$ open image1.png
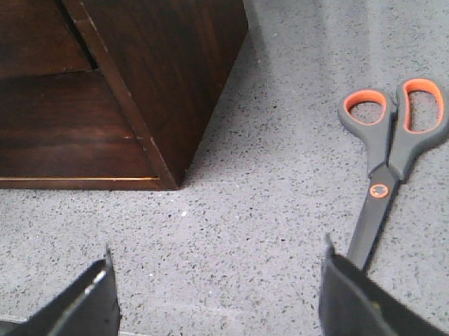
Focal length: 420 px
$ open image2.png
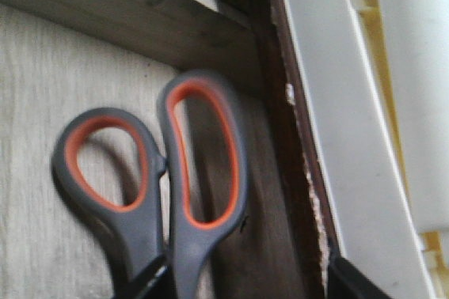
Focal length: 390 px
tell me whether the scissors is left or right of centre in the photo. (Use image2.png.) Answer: Left
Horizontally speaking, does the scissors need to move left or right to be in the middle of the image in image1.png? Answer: Left
